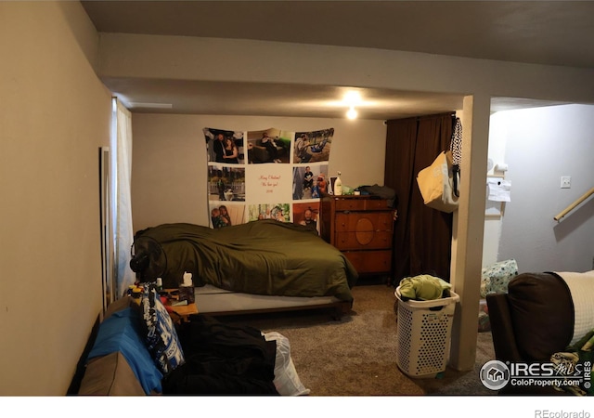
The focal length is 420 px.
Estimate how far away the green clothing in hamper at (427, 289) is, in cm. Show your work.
Opposite edges: (397, 287), (451, 287)
True span ≈ 38.0 cm
Span in the image = 451 - 397 = 54 px
Depth = focal length · true span / span in the image = 420 · 38.0 / 54 = 295.6 cm
